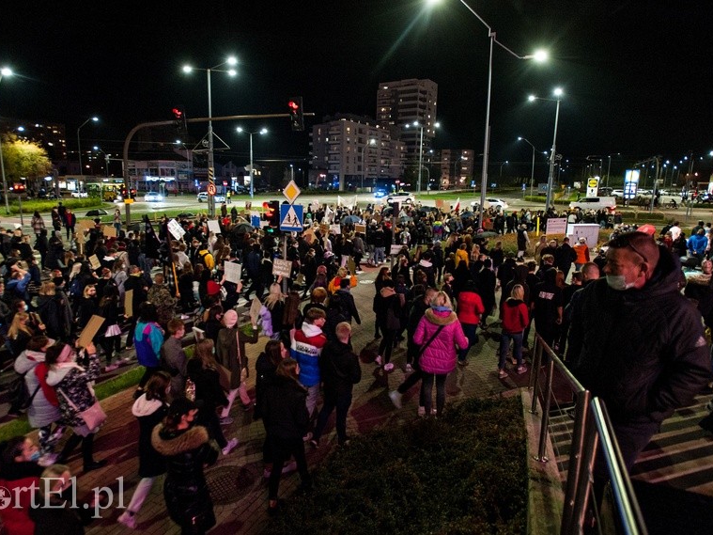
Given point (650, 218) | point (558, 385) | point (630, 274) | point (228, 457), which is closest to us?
point (630, 274)

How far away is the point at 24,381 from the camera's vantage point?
5.25 m

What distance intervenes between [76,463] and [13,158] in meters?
52.9

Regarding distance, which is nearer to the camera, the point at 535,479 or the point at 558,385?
the point at 535,479

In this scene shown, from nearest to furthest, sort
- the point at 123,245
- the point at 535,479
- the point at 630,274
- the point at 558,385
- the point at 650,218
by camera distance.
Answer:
the point at 630,274 < the point at 535,479 < the point at 558,385 < the point at 123,245 < the point at 650,218

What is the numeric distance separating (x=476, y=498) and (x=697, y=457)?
2.67m

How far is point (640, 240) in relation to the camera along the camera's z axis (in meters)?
3.20

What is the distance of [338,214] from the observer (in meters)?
26.4

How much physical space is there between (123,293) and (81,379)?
202 inches

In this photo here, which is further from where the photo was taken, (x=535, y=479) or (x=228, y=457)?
(x=228, y=457)

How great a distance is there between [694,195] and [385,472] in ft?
198

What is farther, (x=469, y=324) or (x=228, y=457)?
(x=469, y=324)

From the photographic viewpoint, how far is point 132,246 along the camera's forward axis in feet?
43.3

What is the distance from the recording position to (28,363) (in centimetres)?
508

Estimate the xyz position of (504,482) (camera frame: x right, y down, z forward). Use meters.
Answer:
(1.48, 2.14, 4.50)

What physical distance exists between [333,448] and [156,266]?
14.7 metres

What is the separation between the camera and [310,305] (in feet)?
22.5

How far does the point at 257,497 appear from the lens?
5062 mm

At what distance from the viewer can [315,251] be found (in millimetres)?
13889

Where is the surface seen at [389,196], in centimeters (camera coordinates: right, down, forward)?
(384, -830, 5280)

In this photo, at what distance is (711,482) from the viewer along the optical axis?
457cm

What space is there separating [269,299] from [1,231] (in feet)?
46.9

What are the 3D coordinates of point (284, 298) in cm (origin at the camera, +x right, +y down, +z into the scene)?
(-149, 64, 915)
